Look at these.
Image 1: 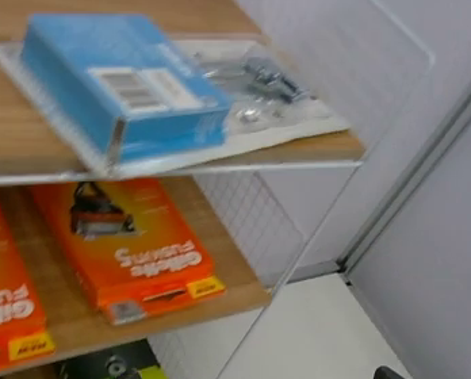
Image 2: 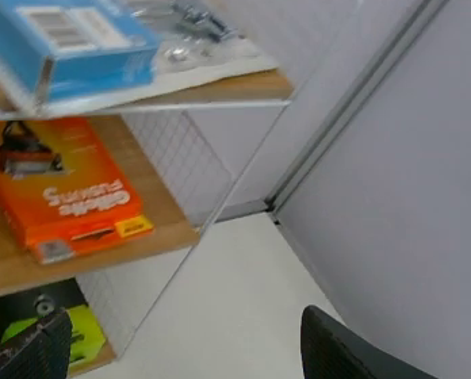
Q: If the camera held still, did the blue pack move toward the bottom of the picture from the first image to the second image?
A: No
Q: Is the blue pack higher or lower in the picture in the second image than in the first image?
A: Higher
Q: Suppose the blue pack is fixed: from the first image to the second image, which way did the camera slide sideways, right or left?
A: Right
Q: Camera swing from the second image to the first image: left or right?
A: Left
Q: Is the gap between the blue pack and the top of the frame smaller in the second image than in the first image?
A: Yes
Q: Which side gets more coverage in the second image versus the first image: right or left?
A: Right
